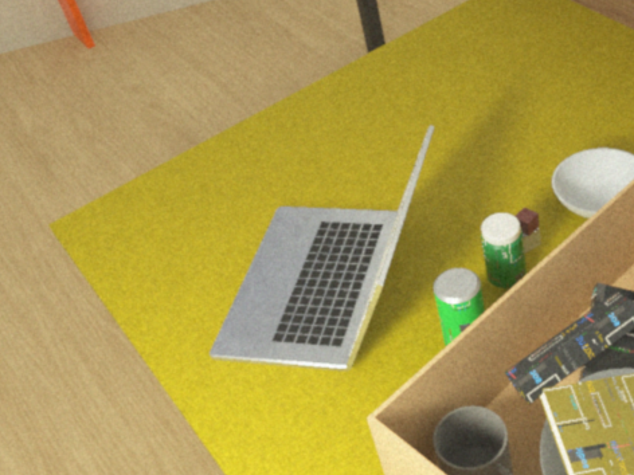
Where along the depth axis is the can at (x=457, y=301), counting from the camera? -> 1.27 m
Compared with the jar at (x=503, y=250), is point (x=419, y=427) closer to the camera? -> yes
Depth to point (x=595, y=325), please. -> 1.11 m
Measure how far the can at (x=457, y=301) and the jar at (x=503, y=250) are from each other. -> 0.14 m
